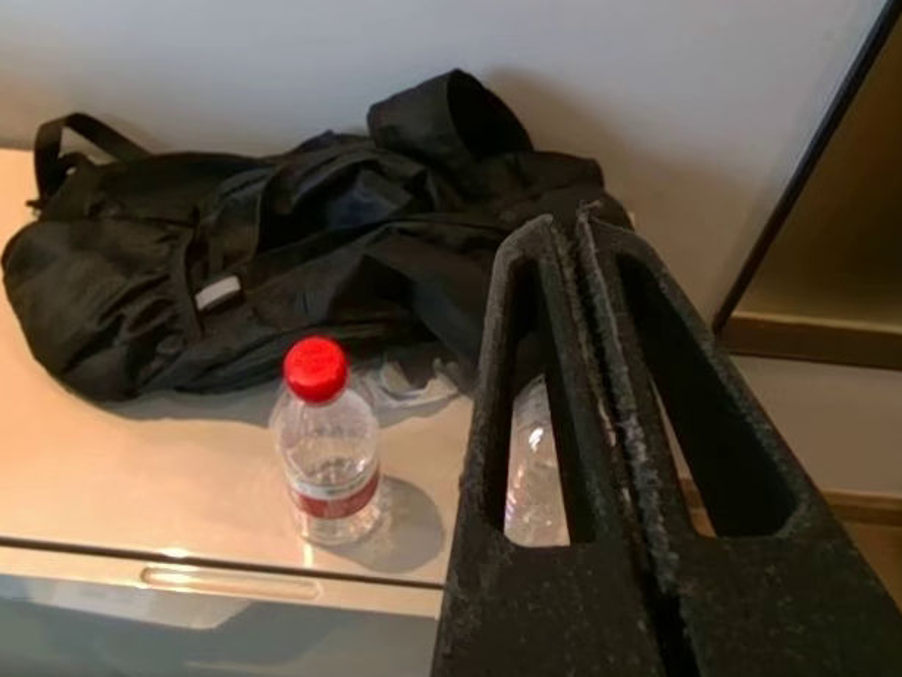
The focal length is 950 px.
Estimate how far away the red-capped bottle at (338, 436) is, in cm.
54.0
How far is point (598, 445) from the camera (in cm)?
9.2
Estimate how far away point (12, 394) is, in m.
0.710
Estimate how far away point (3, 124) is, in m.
0.836
